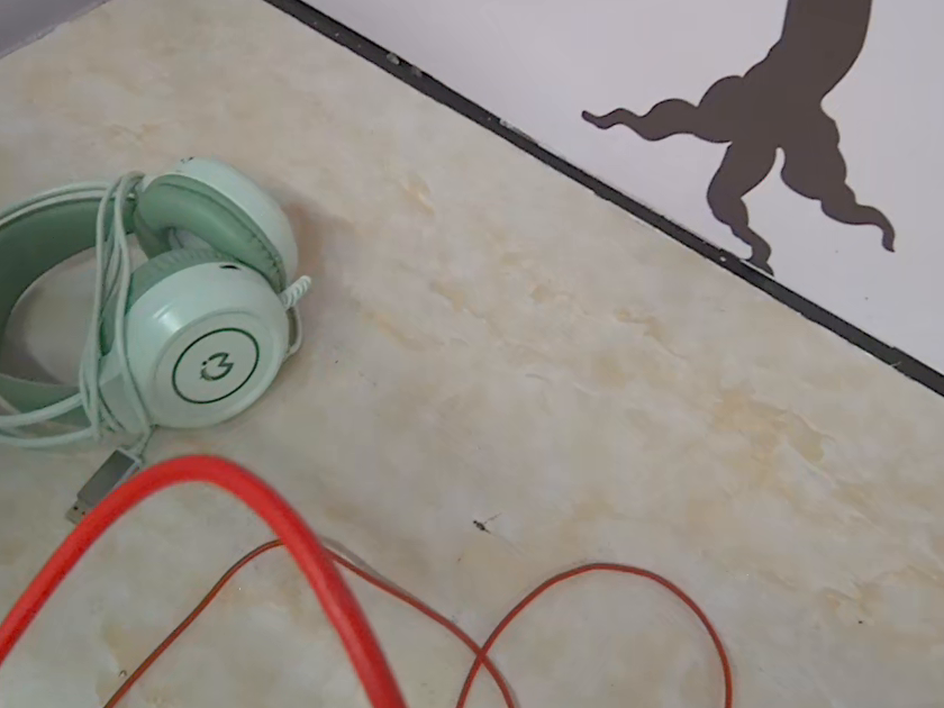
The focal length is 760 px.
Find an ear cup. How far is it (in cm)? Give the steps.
Position in the image: (205, 199)
Edges: (136, 198), (293, 237)
Apparent size = √((293 - 136)² + (237 - 198)²) = 162 px
True size ≈ 9.3 cm
Distance = focal length × true size / apparent size = 760 × 9.3 / 162 = 43.6 cm
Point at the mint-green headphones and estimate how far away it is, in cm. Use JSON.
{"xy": [189, 339], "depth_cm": 40.3}
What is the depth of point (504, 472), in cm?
47.3
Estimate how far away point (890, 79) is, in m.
0.497
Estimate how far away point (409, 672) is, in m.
0.402
